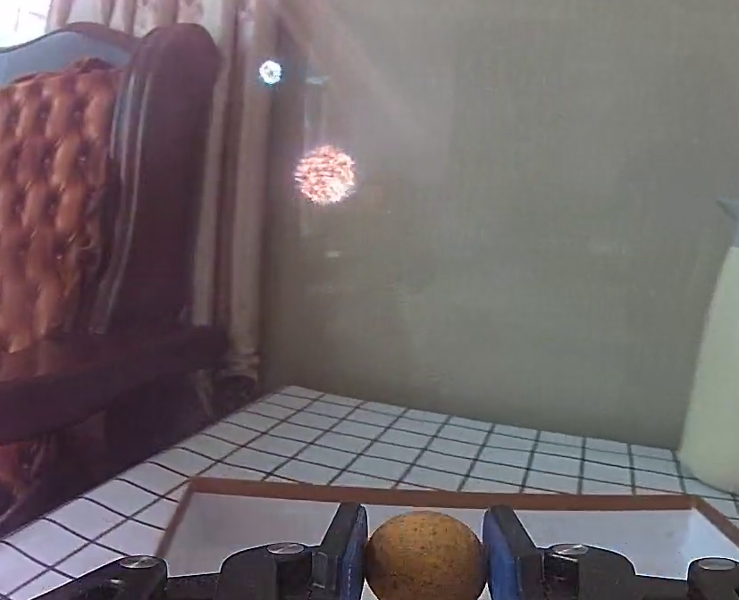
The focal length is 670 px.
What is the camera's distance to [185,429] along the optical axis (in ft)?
2.349

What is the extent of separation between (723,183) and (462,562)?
2.061 feet

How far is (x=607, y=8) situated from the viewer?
0.638 metres

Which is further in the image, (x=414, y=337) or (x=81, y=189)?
(x=414, y=337)

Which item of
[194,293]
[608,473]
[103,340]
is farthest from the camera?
[194,293]

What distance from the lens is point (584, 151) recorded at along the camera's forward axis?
661 millimetres

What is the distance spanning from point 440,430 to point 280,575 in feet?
1.843

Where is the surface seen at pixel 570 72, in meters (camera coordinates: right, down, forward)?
(0.208, -0.245, 0.659)

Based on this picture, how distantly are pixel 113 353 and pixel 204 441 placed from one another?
112mm

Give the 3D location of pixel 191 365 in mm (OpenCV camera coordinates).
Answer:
(-186, 66, 680)

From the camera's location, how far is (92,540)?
371mm

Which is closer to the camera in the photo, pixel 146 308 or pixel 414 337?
pixel 146 308

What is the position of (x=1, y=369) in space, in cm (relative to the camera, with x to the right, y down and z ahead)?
(-29.2, 4.8, 47.0)

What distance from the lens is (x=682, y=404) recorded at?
64.4cm

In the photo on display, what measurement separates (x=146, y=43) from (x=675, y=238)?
58.7 cm

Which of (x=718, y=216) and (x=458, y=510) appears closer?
(x=458, y=510)

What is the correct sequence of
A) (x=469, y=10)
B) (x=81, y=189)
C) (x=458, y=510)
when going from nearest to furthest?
(x=458, y=510) < (x=81, y=189) < (x=469, y=10)

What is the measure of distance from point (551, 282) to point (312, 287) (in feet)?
0.899

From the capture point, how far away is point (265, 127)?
0.750 metres

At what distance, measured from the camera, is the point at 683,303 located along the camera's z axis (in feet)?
2.093

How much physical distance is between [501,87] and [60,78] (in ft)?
1.625

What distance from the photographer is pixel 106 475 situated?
59.0 cm

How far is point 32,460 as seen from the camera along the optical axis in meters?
0.590
